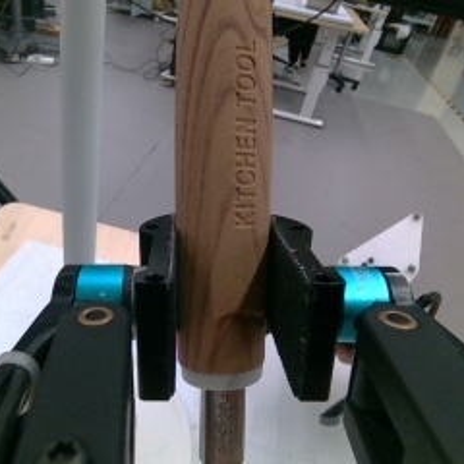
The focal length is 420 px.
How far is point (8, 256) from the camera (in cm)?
57.8
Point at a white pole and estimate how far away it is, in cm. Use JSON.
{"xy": [78, 111], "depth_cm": 19.5}
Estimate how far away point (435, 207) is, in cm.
215.9
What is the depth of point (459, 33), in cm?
572.5
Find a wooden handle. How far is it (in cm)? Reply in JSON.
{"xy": [225, 33], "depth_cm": 8.3}
